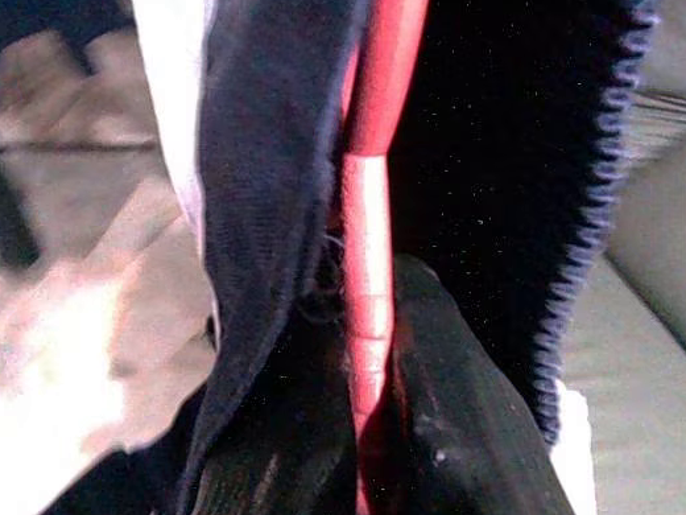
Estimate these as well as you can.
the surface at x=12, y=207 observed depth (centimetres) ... 80
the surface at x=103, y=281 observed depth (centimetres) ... 101
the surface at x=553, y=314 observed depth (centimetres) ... 8
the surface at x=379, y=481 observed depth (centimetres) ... 7
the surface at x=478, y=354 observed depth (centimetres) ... 7
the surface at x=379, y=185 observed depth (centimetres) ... 7
